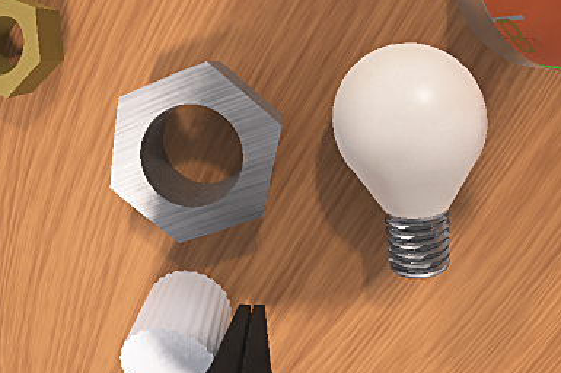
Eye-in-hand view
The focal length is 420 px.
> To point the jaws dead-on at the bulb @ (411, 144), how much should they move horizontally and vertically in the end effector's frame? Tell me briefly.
0.036 meters to the right and 0.057 meters up.
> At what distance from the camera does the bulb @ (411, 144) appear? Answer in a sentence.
It's roughly 0.079 meters from the lens.
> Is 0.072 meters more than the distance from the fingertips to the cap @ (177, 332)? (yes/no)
Yes
